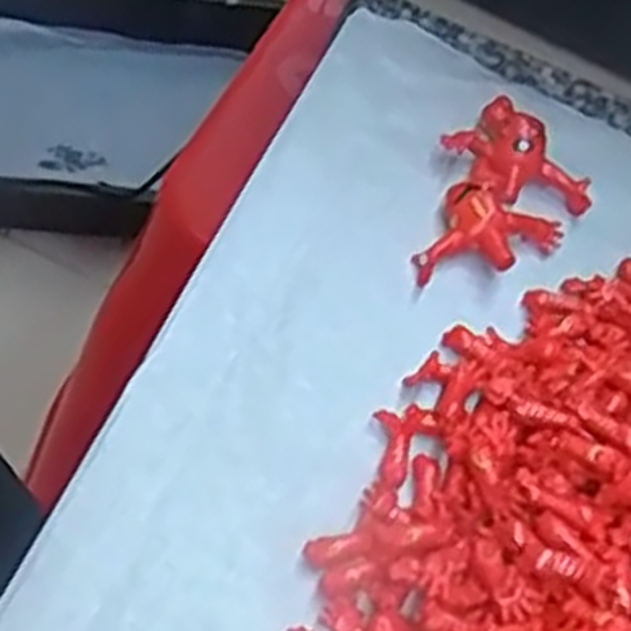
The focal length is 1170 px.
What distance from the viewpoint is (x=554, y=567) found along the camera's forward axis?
293mm

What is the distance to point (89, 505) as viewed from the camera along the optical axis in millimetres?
294

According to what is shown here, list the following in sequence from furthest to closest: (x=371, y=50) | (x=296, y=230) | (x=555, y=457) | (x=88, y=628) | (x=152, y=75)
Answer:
1. (x=152, y=75)
2. (x=371, y=50)
3. (x=296, y=230)
4. (x=555, y=457)
5. (x=88, y=628)

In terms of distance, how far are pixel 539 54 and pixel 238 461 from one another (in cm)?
19.7

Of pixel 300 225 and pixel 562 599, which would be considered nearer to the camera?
pixel 562 599

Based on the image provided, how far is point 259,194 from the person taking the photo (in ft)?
1.20

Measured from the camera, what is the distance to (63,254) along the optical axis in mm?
1208

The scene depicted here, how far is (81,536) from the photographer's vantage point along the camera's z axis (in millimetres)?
288

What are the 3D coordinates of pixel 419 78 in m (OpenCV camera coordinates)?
(0.036, -0.082, 0.402)

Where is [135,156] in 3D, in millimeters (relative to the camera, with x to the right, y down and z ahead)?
(-201, -178, 1279)

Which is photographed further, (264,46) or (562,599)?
(264,46)

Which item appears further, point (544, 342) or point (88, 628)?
point (544, 342)

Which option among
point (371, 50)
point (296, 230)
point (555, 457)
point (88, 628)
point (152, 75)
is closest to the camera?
point (88, 628)

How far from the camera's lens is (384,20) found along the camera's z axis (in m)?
0.41

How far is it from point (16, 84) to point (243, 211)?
1.03 m

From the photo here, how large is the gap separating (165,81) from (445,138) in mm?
977

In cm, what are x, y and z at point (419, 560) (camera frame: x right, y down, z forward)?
(2.5, 6.0, 29.6)

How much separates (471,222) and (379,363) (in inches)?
2.23

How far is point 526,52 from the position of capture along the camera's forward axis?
0.42m

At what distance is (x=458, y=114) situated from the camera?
0.40 meters

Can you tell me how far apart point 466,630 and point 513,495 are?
0.04 meters

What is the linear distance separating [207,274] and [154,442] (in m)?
0.06

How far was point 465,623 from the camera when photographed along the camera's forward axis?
285mm
